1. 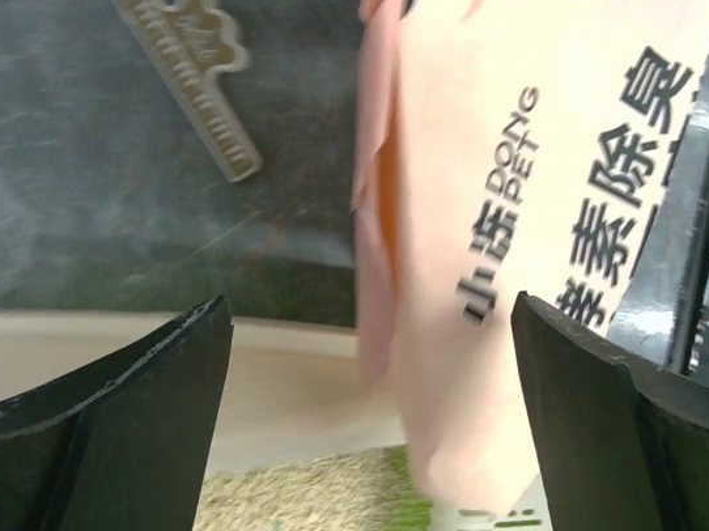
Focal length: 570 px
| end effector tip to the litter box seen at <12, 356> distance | 6.5 inches |
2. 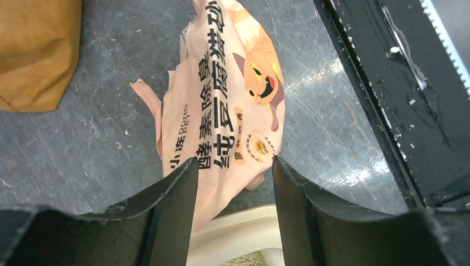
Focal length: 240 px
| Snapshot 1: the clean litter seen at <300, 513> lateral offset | 1.8 inches to the left |
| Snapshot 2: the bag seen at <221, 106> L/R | Left |
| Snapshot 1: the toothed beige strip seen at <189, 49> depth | 12.0 inches |
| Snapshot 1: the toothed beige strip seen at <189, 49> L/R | Left |
